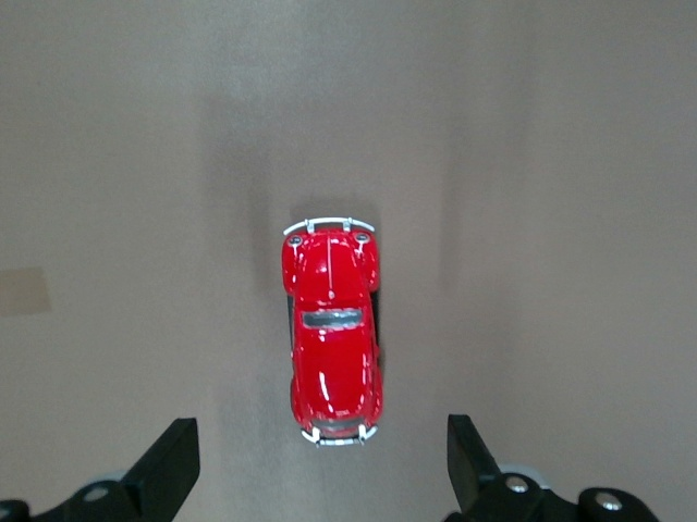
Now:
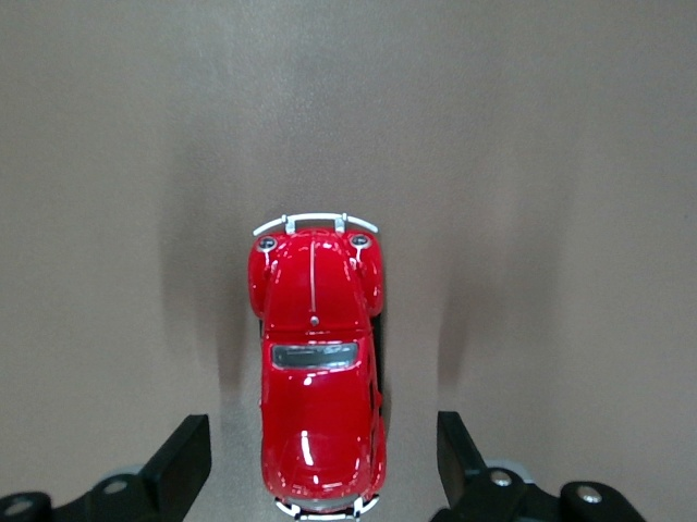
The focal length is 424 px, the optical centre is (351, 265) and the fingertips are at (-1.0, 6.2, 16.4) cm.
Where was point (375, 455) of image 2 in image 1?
[374, 392]
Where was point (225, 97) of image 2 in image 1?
[259, 132]
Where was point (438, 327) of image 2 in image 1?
[419, 300]
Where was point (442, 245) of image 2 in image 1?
[421, 239]
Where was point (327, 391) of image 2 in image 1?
[340, 344]
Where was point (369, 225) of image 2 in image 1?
[368, 226]
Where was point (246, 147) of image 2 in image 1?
[275, 168]
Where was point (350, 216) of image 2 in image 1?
[354, 220]
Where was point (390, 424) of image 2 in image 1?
[384, 374]
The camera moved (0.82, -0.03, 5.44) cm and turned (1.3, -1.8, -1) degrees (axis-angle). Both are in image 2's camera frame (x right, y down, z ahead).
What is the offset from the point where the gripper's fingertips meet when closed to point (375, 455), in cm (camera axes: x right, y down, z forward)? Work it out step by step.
Same point in image 1: (374, 392)
Lens distortion: small
With the camera's turn undone = (374, 392) rotated by (-1.3, 1.8, 1) degrees = (385, 403)
Shift in y = 403 − 455 = -52 px
Pixels from centre = 403 − 265 = 138 px
Depth = (focal length × move down − pixels from centre × move ahead) / shift = (424 × (-0.03) − 138 × 5.44) / (-52) = (-12.72 − 750.72) / (-52) = -763.44 / (-52) = 14.7 cm
Right of the camera = (x − centre x) × depth / focal length = (375 − 351) × 14.7 / 424 = 0.8 cm
Down from the camera = (y − centre y) × depth / focal length = (455 − 265) × 14.7 / 424 = 6.6 cm
From the fingertips = (right, down, depth) − fingertips = (0.8, 6.6, 14.7) − (-1.0, 6.2, 16.4) = (1.8, 0.4, -1.7) cm
Between the fingers? yes
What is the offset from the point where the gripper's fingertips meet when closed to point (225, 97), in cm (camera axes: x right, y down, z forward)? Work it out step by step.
Same point in image 1: (259, 132)
Lens distortion: small
With the camera's turn undone = (259, 132) rotated by (-1.3, 1.8, 1) degrees = (276, 142)
Shift in x = 276 − 225 = 51 px
Pixels from centre = 276 − 351 = -75 px
Depth = (focal length × move right − pixels from centre × move ahead) / shift = (424 × 0.82 − (-75) × 5.44) / 51 = (347.68 − (-408)) / 51 = 755.68 / 51 = 14.8 cm
Right of the camera = (x − centre x) × depth / focal length = (225 − 351) × 14.8 / 424 = -4.4 cm
Down from the camera = (y − centre y) × depth / focal length = (97 − 265) × 14.8 / 424 = -5.9 cm
From the fingertips = (right, down, depth) − fingertips = (-4.4, -5.9, 14.8) − (-1.0, 6.2, 16.4) = (-3.4, -12.1, -1.6) cm
Between the fingers? no
